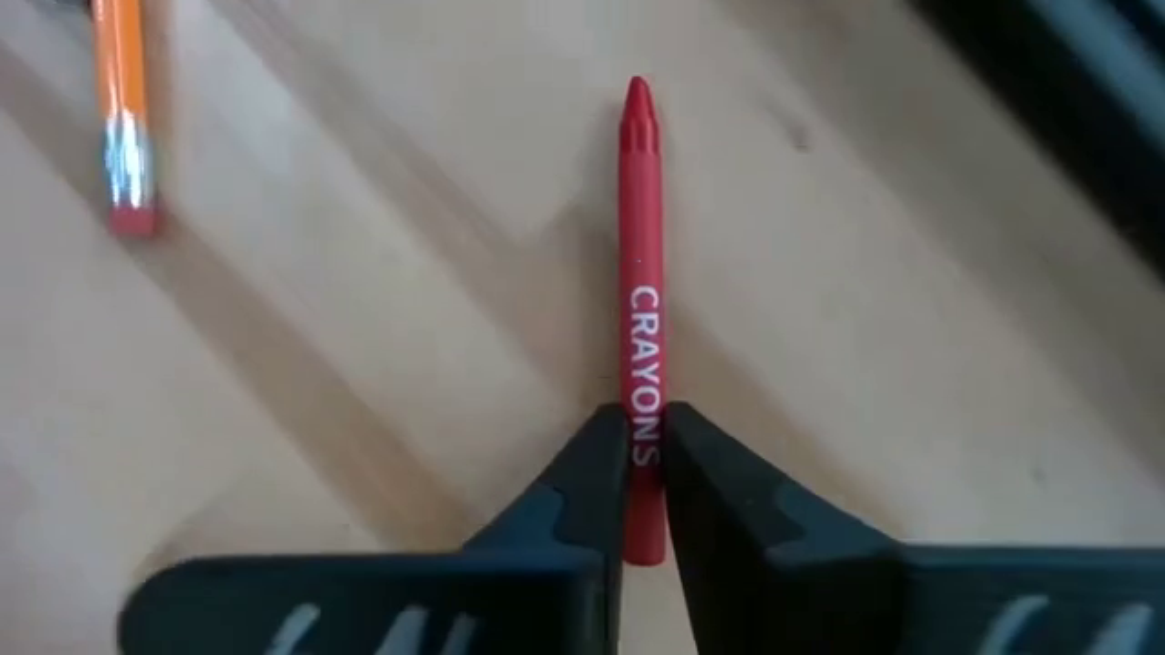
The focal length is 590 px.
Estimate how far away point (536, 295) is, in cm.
10.9
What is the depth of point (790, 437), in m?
0.11
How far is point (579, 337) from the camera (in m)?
0.11
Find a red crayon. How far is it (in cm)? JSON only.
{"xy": [641, 175], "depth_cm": 10.1}
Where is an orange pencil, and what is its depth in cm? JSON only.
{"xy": [128, 64], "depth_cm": 10.5}
